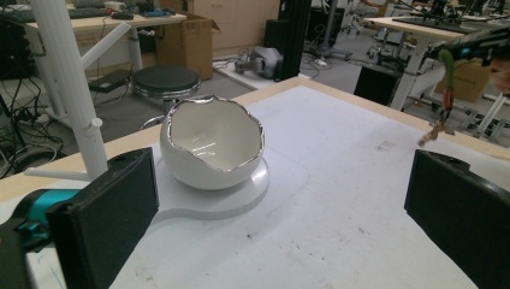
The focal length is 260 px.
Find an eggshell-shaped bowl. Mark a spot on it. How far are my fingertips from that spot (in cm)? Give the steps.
Where the fingertips would meet: at (278, 159), depth: about 11.2 cm
Eggshell-shaped bowl: at (211, 136), depth: about 38.0 cm
Forward = object depth - fingertip depth = 38.0 - 11.2 = 26.8 cm
Right of the fingertips: about -7.3 cm
Down from the fingertips: about -1.7 cm
Distance = sqrt(forward^2 + right^2 + down^2) = sqrt(26.8^2 + (-7.3)^2 + (-1.7)^2) = 27.8 cm
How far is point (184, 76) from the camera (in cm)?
123.6
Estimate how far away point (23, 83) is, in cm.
192.2
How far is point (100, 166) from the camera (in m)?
0.245
